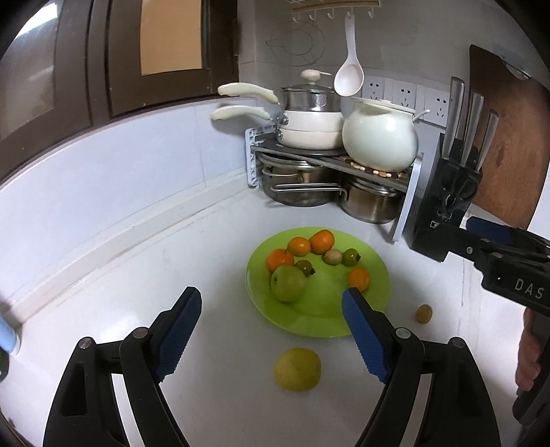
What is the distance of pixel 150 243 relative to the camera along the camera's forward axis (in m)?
0.40

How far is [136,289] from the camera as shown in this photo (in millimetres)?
293

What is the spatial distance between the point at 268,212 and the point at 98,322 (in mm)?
412

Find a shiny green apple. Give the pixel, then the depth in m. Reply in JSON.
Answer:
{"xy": [288, 283], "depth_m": 0.262}

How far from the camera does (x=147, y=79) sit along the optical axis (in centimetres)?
32.9

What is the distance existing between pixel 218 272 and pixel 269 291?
0.10m

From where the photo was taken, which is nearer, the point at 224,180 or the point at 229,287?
the point at 229,287

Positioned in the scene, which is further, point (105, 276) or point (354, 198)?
point (354, 198)

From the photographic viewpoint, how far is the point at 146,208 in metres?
0.40

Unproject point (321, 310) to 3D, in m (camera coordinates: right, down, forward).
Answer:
(0.063, 0.117, 0.268)

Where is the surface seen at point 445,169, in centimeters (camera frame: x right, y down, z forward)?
(27.2, -8.9, 25.6)

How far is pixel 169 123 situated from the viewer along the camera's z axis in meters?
0.37

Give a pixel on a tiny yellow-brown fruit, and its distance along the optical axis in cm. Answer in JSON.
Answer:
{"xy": [423, 314], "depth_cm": 23.1}

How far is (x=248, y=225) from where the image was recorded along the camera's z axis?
0.45 meters

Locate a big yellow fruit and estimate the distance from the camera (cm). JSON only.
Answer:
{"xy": [297, 368], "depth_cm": 16.8}

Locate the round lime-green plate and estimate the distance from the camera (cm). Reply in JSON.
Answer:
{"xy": [373, 271], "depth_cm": 31.1}

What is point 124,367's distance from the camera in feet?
0.15

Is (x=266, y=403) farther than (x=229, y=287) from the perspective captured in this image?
No

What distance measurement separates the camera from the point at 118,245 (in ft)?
1.16

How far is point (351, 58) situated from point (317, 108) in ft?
0.50

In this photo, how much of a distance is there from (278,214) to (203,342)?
1.040 feet
